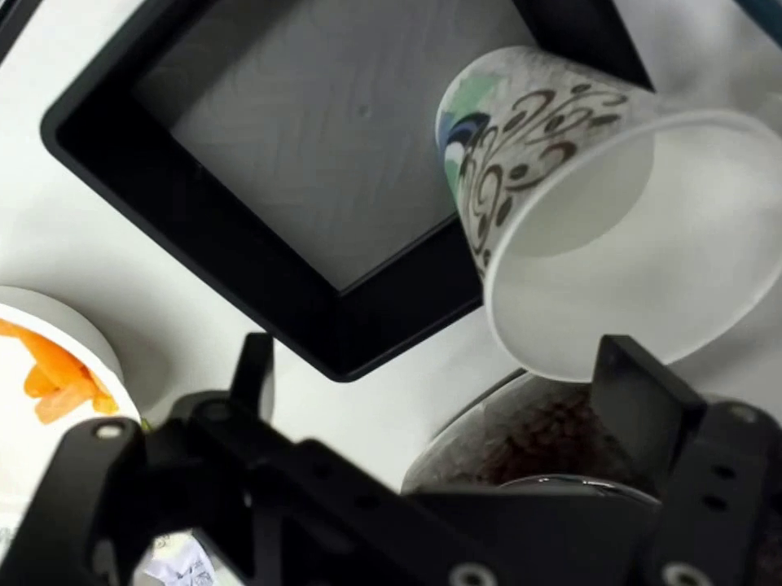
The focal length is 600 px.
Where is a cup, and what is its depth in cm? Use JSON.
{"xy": [629, 200], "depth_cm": 20.8}
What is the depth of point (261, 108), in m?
0.253
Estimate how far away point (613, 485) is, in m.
0.227
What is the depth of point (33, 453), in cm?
35.7
